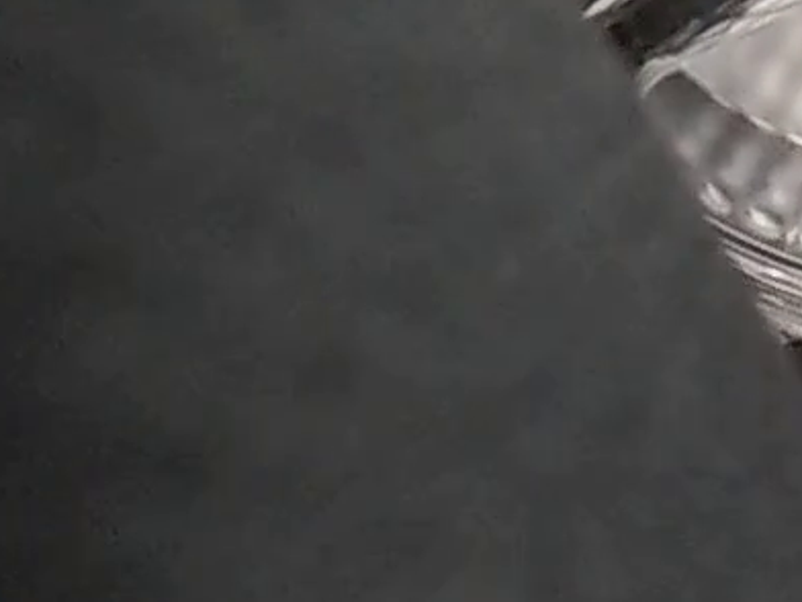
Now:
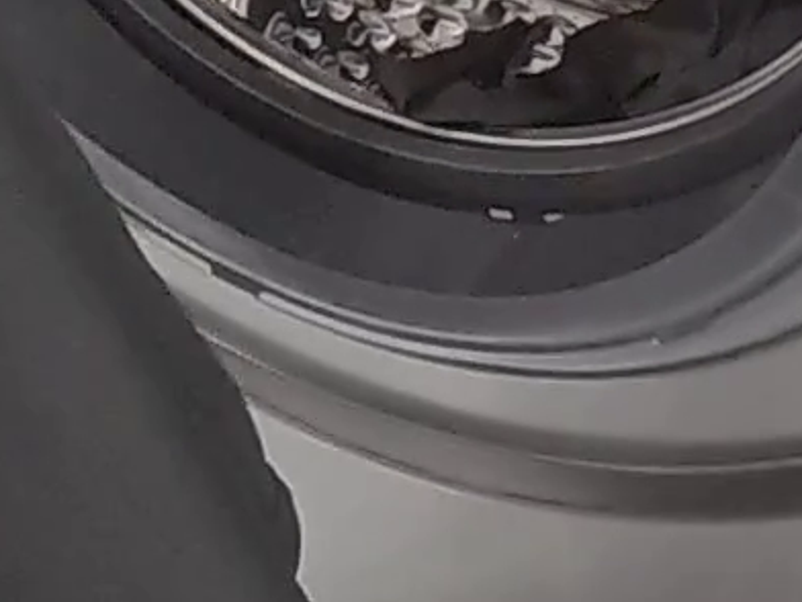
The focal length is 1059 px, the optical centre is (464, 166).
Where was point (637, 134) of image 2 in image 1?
out of view
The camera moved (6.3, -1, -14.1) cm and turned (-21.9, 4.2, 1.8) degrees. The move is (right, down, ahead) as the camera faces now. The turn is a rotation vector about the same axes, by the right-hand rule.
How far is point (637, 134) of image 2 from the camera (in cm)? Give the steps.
Same point in image 1: out of view, so can't triangulate
Depth ≈ 32.5 cm
